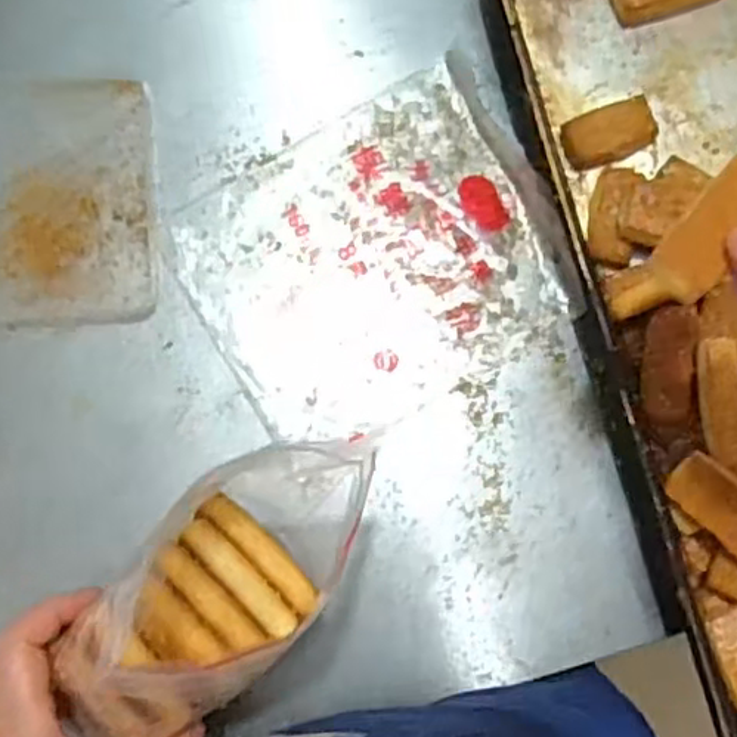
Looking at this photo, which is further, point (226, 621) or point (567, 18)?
point (567, 18)

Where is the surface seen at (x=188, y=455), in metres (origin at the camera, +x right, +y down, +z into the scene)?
(-0.103, 0.051, 0.543)

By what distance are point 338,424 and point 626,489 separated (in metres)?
0.176

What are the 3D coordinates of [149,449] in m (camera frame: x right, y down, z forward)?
(-0.126, 0.047, 0.546)

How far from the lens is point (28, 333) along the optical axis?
0.553 metres

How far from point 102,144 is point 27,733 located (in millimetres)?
328

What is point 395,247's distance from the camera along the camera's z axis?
1.834 feet

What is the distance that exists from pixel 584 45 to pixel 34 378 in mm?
384

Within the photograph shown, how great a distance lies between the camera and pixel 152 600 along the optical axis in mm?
411

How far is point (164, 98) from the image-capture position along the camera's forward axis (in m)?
0.565

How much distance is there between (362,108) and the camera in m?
0.568

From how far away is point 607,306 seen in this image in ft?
1.685

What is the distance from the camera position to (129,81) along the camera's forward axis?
565 millimetres

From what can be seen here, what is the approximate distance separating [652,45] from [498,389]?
235 mm

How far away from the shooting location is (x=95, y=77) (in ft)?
1.845

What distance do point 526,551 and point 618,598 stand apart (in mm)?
62

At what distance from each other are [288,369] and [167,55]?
0.199 meters

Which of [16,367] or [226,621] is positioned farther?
[16,367]

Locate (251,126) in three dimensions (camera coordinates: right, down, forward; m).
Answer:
(-0.069, -0.144, 0.568)

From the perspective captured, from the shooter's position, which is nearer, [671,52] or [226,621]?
[226,621]

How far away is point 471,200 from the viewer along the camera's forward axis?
1.845 ft
